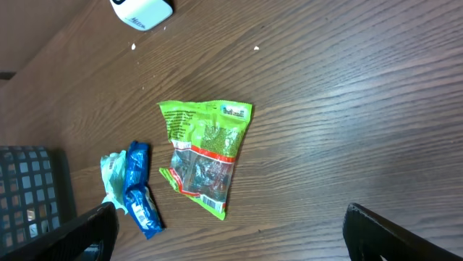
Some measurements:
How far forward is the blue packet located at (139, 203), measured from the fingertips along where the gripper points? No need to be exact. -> 0.27 m
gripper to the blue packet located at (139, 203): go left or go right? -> Left
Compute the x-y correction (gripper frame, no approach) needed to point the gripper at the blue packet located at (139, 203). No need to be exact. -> Left: 0.17 m, then down: 0.24 m
